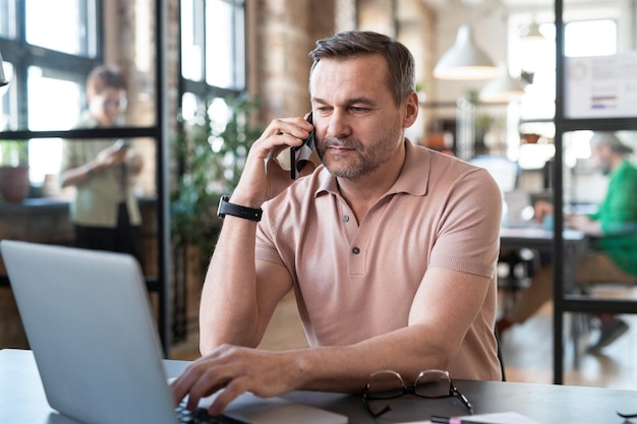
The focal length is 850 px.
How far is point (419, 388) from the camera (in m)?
1.414
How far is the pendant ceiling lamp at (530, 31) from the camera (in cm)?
707.4
